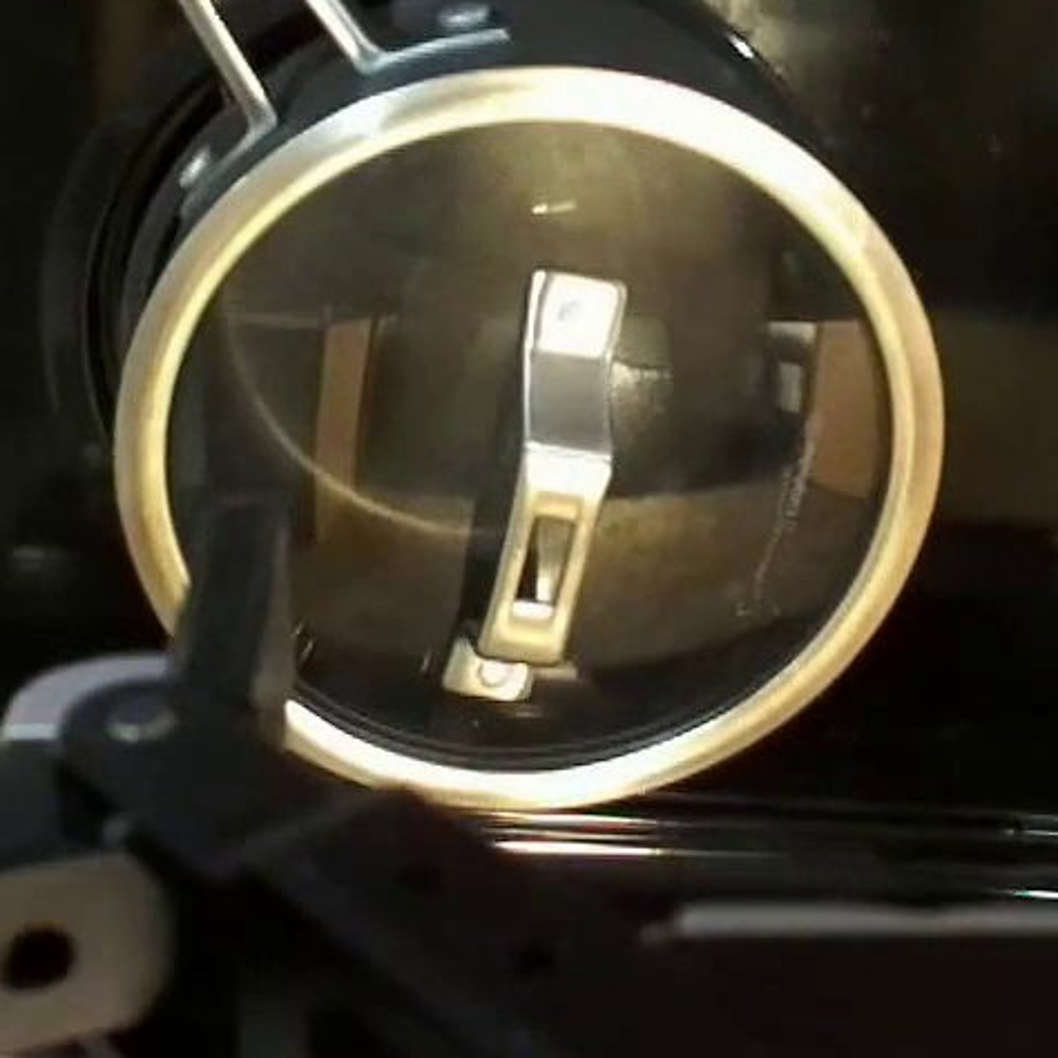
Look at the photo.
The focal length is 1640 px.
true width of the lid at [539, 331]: 174 mm.
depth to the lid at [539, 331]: 329 mm.
